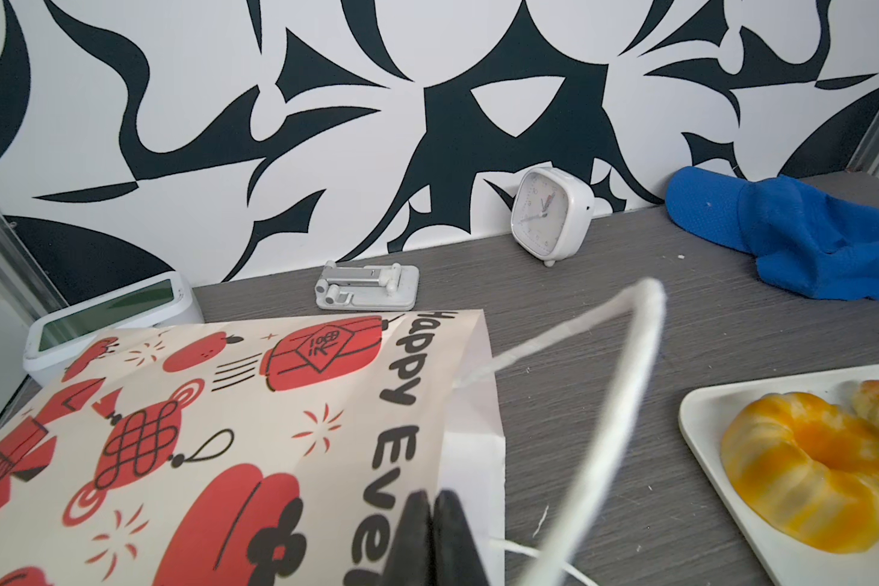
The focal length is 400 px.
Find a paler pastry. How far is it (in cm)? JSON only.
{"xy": [813, 469], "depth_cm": 24.1}
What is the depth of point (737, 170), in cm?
61.8
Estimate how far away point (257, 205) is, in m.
0.49
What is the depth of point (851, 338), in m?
0.38
